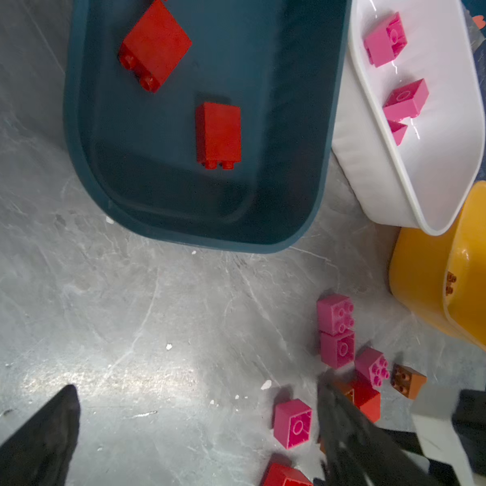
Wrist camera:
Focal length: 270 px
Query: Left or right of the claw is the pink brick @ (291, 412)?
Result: right
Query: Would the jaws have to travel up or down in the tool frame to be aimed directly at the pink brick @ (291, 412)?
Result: down
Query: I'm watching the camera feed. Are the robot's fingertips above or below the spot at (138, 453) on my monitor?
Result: above
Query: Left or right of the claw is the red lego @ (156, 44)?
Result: left
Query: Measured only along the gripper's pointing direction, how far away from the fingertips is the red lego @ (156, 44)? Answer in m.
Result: 0.149 m
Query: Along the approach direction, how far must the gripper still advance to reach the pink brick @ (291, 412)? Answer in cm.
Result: 10.3 cm
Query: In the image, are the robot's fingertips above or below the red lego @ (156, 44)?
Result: below
